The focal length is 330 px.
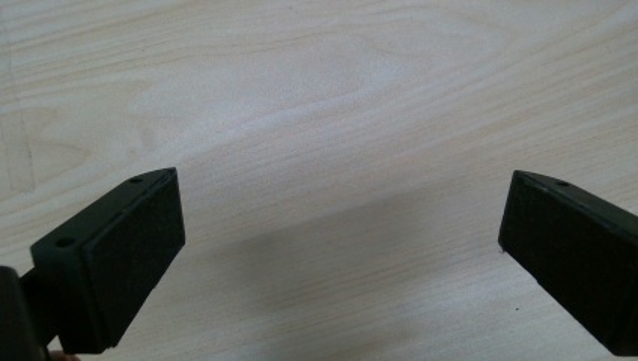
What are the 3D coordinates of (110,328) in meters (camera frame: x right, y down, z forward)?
(-0.040, 0.028, 0.062)

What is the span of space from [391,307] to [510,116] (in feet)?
0.304

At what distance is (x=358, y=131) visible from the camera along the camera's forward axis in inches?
5.38

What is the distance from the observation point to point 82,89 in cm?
14.0

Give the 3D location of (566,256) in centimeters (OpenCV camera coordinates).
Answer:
(4.9, 1.5, 6.4)

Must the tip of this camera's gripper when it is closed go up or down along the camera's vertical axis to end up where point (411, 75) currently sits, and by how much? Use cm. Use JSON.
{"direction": "up", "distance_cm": 4.7}

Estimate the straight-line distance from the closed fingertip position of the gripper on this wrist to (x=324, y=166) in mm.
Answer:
26

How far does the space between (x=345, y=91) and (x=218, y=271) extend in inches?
3.57

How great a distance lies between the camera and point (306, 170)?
135mm

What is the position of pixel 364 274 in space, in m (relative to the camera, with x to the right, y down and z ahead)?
(0.018, 0.037, 0.129)

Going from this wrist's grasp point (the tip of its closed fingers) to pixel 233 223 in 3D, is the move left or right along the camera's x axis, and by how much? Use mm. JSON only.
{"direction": "left", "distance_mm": 44}

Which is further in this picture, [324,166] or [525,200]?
[324,166]

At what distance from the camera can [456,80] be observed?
0.455 ft

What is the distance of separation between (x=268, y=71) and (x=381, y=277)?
0.321 ft

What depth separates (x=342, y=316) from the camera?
127mm

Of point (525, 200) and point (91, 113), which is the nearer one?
point (525, 200)

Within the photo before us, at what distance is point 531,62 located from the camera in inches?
5.48

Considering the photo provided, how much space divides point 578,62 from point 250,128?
14.3cm

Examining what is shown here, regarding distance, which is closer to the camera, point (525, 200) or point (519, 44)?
point (525, 200)

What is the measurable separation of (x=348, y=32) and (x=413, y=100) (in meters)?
0.041

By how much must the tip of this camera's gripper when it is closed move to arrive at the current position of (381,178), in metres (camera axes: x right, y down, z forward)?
(0.016, -0.003, 0.022)

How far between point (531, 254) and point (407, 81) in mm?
89

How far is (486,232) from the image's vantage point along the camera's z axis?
0.423 feet

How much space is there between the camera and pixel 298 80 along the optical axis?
0.459 ft

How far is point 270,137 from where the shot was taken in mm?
137
